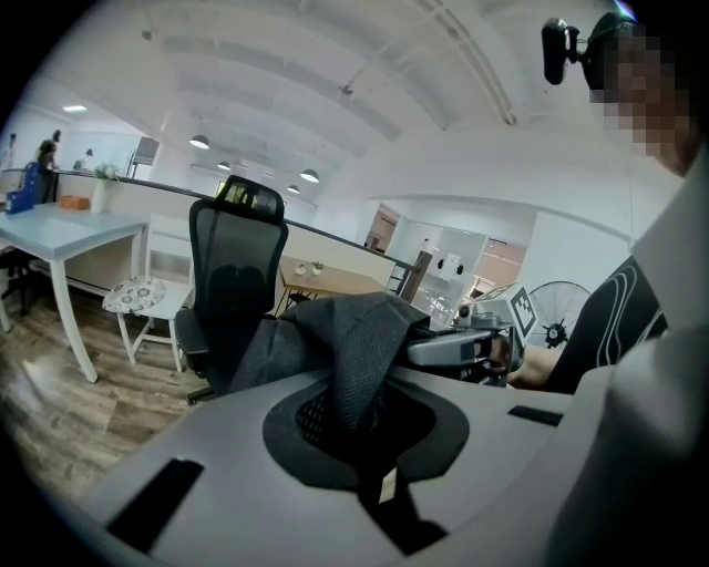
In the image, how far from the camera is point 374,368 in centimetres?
8.3

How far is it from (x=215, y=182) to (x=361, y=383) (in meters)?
7.744

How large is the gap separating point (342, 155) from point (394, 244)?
120.78 inches

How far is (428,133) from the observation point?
7.731 ft

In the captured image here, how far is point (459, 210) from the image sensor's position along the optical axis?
2.916 meters

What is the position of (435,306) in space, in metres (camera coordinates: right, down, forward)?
(2.011, 0.597, 3.886)

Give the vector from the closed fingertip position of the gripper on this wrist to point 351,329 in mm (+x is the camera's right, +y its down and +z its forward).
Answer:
(-10, -26, -16)

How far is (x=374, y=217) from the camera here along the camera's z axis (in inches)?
175.89

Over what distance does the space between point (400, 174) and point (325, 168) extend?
2.977 m

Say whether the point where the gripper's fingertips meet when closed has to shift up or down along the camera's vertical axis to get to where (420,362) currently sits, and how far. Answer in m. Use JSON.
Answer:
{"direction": "down", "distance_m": 0.022}

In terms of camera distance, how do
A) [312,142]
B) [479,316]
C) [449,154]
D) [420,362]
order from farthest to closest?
[312,142], [449,154], [479,316], [420,362]

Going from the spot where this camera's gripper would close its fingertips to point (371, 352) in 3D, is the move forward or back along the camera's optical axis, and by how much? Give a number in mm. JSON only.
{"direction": "back", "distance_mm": 24}

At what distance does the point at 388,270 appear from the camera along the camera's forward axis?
6.187 ft

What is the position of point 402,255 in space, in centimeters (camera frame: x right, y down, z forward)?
(145.2, -81.9, 492.4)

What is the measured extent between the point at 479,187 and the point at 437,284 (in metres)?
2.674

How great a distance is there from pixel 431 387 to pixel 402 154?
13.058ft

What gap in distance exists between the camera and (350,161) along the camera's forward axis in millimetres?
4379

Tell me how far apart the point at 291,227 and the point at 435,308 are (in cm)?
379.1

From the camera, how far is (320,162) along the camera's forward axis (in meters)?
4.494

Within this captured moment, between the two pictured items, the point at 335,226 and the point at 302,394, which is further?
the point at 335,226

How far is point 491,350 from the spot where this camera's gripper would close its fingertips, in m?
0.161

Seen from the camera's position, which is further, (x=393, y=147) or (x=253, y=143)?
(x=253, y=143)

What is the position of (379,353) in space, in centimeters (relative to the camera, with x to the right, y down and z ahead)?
(1.3, 3.9, 8.6)

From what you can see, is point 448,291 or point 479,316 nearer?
point 479,316

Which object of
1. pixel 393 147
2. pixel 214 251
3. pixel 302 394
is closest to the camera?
pixel 302 394

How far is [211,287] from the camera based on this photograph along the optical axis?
632 millimetres

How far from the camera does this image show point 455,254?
3.663 m
